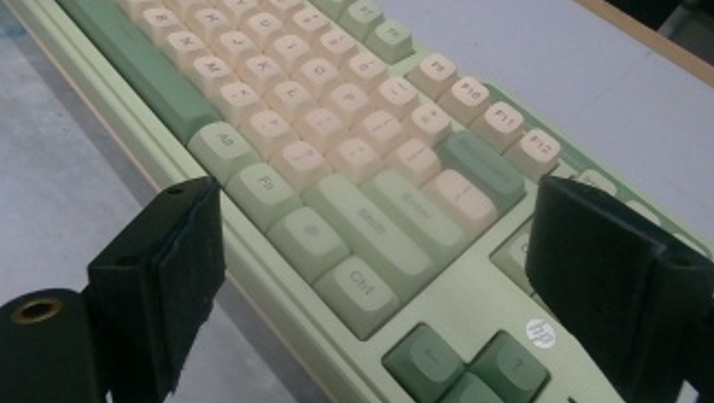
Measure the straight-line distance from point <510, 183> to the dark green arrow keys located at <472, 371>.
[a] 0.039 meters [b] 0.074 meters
[b] 0.074 meters
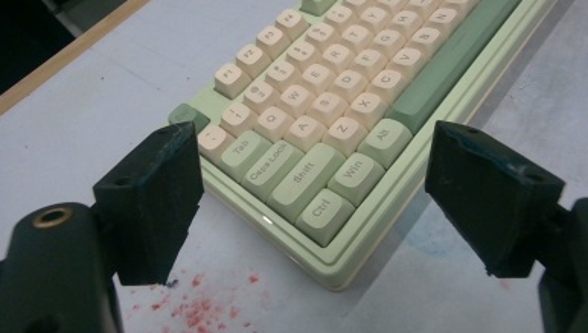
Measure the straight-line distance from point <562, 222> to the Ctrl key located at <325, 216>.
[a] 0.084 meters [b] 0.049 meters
[a] 0.084 meters
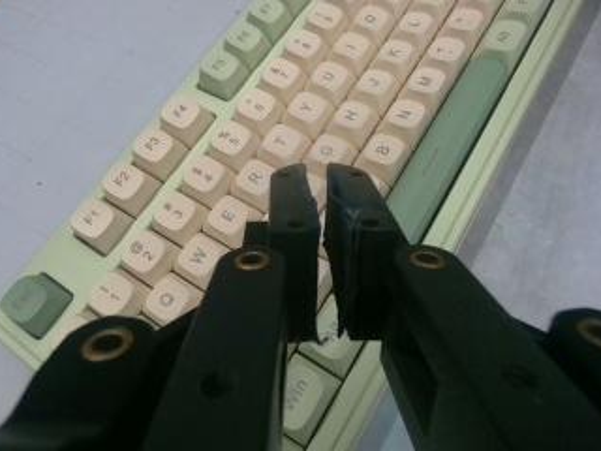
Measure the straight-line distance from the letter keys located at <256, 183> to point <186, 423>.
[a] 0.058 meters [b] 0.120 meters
[b] 0.120 meters
